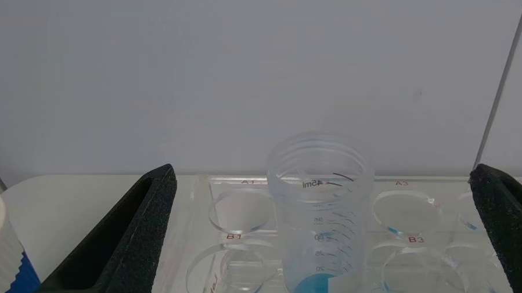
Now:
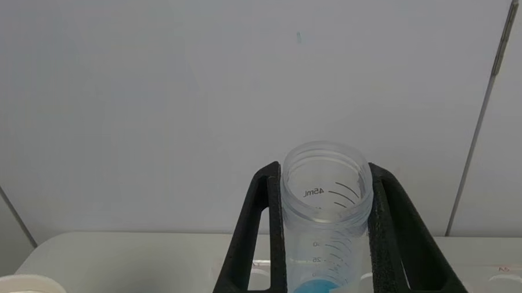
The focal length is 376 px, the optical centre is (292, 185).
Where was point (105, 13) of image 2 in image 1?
out of view
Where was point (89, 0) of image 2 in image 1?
out of view
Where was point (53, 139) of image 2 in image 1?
[13, 51]
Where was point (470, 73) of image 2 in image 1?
out of view
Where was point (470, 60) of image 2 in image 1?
out of view
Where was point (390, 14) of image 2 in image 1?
out of view
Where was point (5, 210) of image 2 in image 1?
out of view
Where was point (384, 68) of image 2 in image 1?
out of view
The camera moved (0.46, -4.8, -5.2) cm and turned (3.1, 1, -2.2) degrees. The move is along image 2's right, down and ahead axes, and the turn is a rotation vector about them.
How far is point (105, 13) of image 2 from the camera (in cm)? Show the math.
Same point in image 1: out of view, so can't triangulate
Depth ~ 24.5 cm
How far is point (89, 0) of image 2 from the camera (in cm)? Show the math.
Same point in image 1: out of view, so can't triangulate
Depth ~ 24.1 cm
